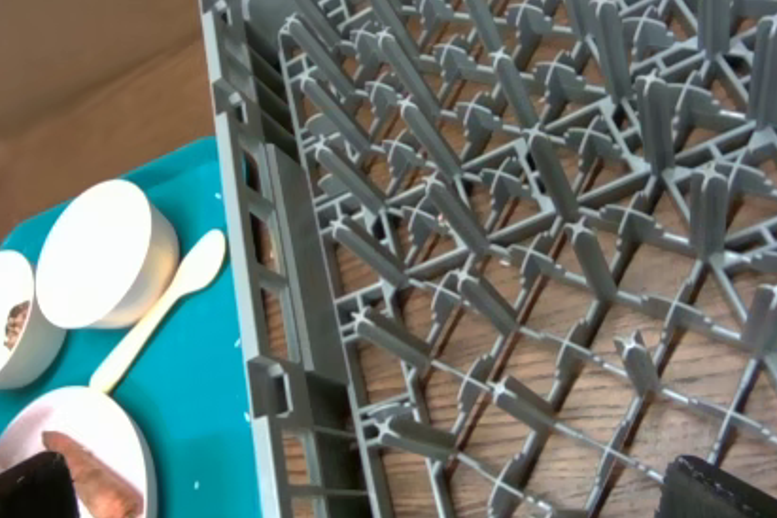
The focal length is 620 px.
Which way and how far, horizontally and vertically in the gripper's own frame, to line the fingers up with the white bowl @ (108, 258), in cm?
Go 19.6 centimeters to the left and 11.8 centimeters down.
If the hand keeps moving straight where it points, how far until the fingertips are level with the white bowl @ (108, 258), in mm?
The white bowl @ (108, 258): 348 millimeters.
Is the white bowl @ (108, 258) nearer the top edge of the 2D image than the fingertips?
Yes.
